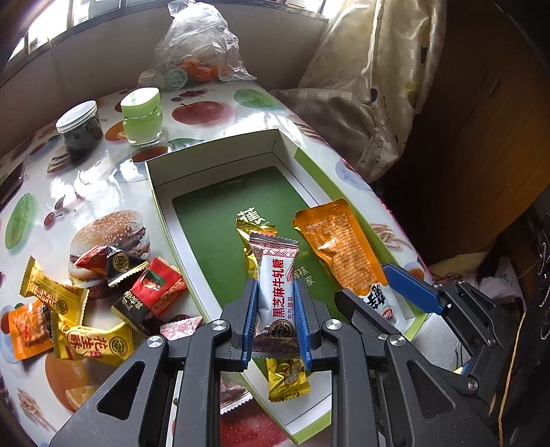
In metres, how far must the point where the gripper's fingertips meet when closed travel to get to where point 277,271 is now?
0.017

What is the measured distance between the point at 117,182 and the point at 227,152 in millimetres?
130

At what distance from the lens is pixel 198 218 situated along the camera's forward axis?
0.583ft

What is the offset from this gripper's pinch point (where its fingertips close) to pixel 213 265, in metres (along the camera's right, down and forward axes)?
(-0.046, -0.008, 0.029)

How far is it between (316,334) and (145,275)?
5.05 inches

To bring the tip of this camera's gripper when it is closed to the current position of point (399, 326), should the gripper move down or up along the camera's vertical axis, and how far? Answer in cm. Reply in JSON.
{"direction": "down", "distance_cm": 4.6}

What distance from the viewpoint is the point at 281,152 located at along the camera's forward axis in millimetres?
230

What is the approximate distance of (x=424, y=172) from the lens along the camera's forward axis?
66.0 centimetres

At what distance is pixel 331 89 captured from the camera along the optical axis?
51.9cm

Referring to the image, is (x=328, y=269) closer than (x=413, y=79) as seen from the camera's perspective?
Yes

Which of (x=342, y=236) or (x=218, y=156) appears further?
(x=218, y=156)

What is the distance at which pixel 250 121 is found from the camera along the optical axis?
0.280m

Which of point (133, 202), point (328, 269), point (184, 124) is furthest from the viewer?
point (184, 124)

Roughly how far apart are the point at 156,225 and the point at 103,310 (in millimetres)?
90

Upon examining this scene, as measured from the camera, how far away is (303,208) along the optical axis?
20.7cm

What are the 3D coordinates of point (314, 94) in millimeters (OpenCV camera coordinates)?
(113, -376, 487)

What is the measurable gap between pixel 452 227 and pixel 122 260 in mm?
959

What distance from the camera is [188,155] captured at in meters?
0.180

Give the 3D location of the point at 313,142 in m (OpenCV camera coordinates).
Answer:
(0.057, -0.125, 0.277)

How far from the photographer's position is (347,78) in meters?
0.495

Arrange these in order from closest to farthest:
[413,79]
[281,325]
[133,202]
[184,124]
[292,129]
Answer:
[281,325], [133,202], [184,124], [292,129], [413,79]

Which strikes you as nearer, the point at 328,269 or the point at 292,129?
the point at 328,269

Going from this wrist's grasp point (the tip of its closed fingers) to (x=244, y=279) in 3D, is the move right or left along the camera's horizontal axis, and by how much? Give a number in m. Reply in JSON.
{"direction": "left", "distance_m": 0.022}

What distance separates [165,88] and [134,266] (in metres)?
0.373

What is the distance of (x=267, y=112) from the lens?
304 millimetres

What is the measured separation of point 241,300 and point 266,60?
638 millimetres

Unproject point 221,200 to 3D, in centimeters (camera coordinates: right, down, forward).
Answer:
(-4.8, -2.8, 19.3)
